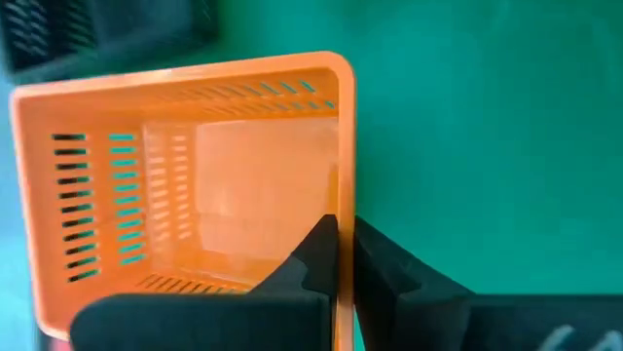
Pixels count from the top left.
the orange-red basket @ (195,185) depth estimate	18.5 cm
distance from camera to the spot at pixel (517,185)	16.4 cm
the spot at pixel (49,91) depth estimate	12.2 cm
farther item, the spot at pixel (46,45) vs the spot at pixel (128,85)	the spot at pixel (46,45)
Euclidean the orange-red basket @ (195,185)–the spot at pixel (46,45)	12.8 cm
